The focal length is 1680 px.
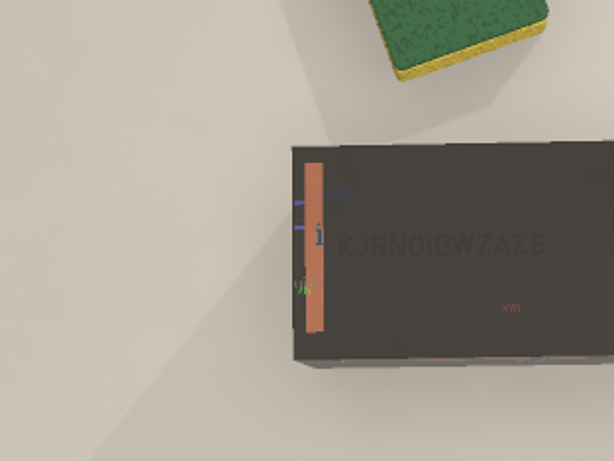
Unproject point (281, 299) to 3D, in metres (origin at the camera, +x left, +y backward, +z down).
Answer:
(0.009, -0.613, 0.025)

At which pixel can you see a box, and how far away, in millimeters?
[497, 254], 526 millimeters

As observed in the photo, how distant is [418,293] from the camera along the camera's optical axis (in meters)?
0.53

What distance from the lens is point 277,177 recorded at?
0.62m

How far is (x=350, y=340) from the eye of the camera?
0.53 meters

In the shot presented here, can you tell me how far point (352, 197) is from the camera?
0.53 meters

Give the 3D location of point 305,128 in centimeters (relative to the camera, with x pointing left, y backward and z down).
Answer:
(0.1, -61.9, -3.7)

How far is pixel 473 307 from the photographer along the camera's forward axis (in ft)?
1.72

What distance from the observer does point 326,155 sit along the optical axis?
1.754ft

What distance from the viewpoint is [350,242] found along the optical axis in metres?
0.53

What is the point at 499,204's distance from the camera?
52.8 cm
